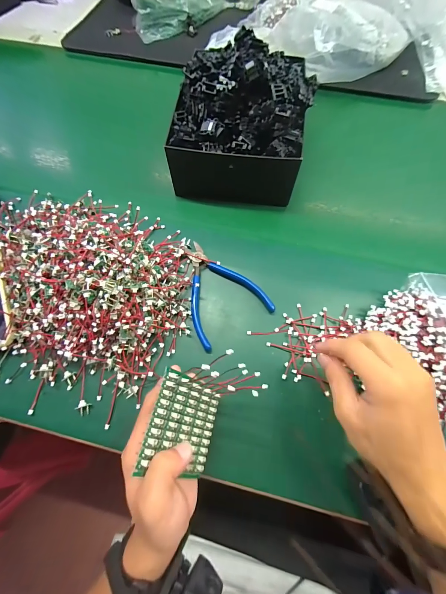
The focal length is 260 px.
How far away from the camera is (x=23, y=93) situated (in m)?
0.81

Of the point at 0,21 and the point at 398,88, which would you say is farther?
the point at 0,21

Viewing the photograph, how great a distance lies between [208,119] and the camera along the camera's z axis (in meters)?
0.35

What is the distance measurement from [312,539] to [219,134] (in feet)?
2.02

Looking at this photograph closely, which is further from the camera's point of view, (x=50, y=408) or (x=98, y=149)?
(x=98, y=149)

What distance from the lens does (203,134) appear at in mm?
352

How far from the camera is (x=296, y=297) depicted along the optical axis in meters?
0.37

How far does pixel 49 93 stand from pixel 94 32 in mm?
299

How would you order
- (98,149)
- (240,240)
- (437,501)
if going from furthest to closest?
(98,149), (240,240), (437,501)

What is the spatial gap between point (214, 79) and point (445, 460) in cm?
46.4

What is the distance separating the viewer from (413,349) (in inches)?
11.10

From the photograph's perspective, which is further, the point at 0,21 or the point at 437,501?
the point at 0,21

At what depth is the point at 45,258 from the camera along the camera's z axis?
335 mm

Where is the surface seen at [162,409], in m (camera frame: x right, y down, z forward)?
(-0.050, 0.094, 0.220)

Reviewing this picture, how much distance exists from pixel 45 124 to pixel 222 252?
0.96 m

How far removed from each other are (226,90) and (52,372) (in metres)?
0.41

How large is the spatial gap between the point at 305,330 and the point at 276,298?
6.0 centimetres

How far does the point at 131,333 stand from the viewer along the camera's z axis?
0.31 meters

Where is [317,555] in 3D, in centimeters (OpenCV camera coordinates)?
(14.3, 39.2, 40.1)

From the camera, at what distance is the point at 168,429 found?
0.23 meters

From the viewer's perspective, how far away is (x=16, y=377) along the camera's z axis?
1.039 ft

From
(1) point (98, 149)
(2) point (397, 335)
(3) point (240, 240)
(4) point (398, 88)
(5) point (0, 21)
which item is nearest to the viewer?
(2) point (397, 335)

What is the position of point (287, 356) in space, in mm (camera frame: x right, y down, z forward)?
(78, 72, 320)
